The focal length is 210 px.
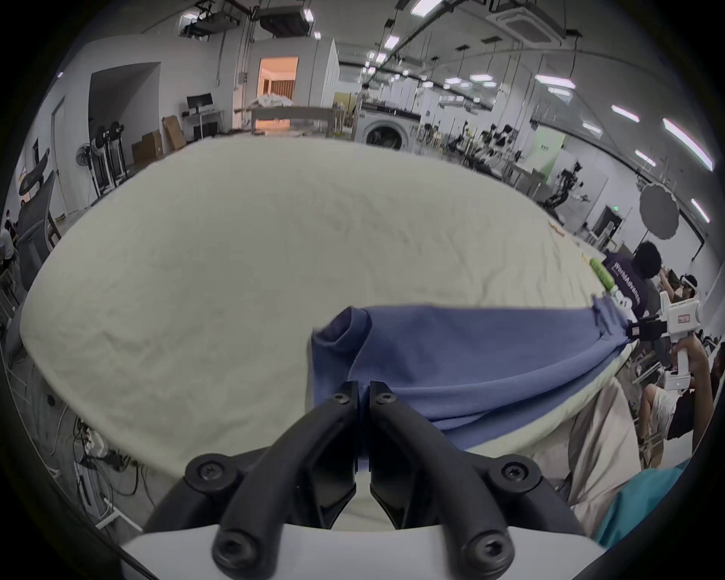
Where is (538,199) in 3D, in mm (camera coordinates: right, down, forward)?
(4293, -2240, 3780)

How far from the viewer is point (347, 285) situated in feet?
0.753

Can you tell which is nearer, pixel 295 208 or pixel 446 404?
pixel 446 404

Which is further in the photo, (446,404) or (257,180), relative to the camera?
(257,180)

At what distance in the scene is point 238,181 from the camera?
372 millimetres

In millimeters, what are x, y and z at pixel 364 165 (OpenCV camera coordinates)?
(3, -378, 577)

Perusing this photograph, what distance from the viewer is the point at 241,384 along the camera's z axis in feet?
0.450

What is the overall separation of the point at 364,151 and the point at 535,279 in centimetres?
74.2

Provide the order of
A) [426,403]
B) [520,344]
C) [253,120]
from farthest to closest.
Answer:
[253,120] → [520,344] → [426,403]

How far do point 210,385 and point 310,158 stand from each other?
63.9 cm

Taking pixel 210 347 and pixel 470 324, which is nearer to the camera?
pixel 210 347

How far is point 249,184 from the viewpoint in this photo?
36.4 centimetres

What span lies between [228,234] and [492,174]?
541.8 cm

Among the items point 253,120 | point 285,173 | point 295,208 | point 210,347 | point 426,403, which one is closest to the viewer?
point 426,403

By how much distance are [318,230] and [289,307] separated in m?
0.135

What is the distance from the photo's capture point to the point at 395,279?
0.820 feet

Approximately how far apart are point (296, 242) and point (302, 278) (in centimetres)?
6.5

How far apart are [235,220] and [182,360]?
0.220 metres

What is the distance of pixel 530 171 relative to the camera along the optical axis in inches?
138.68

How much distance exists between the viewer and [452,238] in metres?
0.353

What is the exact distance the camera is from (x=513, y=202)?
75.6 centimetres

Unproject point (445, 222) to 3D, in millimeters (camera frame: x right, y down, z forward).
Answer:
(162, -134, 392)

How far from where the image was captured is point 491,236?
40.4 cm
